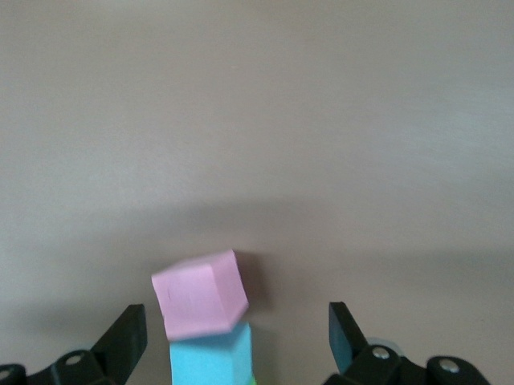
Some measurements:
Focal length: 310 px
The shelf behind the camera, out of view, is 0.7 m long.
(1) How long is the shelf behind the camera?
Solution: 0.7 m
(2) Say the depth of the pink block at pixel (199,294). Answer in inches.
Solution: 10.6
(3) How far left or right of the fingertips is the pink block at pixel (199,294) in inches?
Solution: left 1.6
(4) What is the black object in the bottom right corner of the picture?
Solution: A gripper finger
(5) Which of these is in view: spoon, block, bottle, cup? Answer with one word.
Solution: Block
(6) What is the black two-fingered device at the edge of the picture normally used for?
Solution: It is used for gripping and picking up objects.
